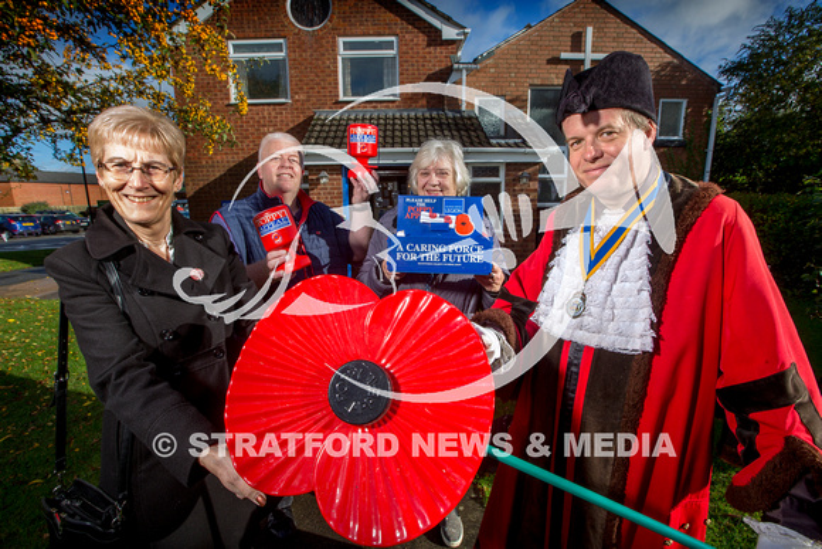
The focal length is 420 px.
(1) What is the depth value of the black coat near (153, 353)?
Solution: 84.5 cm.
